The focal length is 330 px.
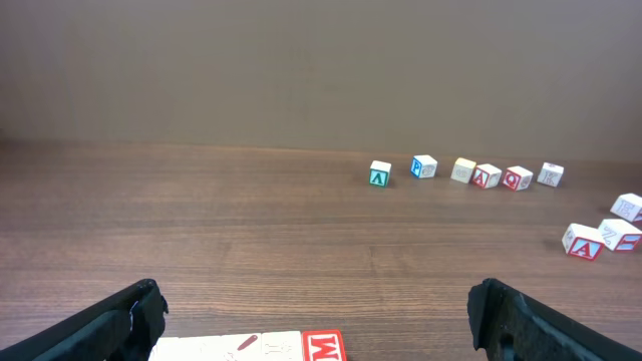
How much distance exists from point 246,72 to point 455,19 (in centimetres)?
35.1

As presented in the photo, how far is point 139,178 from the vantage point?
480 mm

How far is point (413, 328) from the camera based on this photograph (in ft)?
0.951

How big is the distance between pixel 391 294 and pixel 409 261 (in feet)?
0.189

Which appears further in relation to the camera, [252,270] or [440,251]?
[440,251]

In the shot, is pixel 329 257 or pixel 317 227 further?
pixel 317 227

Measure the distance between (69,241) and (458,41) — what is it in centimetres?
61.5

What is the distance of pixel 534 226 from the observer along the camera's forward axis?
0.445m

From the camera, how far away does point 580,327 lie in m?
0.065

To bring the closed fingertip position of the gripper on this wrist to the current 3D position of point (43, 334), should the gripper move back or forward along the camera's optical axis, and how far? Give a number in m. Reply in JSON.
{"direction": "back", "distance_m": 0.033}

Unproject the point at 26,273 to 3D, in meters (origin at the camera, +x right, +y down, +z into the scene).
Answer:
(-0.287, 0.090, 0.314)

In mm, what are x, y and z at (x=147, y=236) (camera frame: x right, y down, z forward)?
(-200, 63, 373)

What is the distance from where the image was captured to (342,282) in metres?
0.333

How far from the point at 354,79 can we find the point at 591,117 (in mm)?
468

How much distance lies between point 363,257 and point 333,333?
0.128 m

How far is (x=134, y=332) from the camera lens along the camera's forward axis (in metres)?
0.083

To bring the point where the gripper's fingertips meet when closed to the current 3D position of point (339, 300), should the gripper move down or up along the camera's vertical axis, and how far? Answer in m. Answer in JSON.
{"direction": "down", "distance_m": 0.081}

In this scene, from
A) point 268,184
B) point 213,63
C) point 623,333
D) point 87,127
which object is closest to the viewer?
point 623,333

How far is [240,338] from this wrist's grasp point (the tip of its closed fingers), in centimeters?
17.7

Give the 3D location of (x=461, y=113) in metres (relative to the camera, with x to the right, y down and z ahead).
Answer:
(0.259, -0.124, 0.598)

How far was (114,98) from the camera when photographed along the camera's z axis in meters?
0.545

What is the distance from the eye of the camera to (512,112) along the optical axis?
60.3 cm

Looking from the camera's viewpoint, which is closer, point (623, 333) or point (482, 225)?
point (623, 333)

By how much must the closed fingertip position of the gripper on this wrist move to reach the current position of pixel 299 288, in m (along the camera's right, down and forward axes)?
(-0.021, 0.072, 0.226)

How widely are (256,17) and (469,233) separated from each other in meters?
0.442

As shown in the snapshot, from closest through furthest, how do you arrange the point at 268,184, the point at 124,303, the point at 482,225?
1. the point at 124,303
2. the point at 482,225
3. the point at 268,184

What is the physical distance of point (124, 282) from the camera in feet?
1.027
